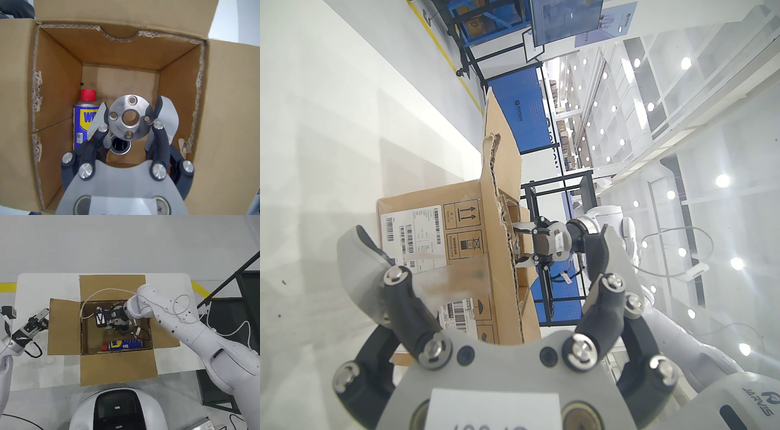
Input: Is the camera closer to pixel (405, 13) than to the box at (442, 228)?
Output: no
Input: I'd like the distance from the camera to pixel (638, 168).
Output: 15.9 feet
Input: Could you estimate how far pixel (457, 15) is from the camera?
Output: 7.2 feet
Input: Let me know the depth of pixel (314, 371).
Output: 0.5 feet
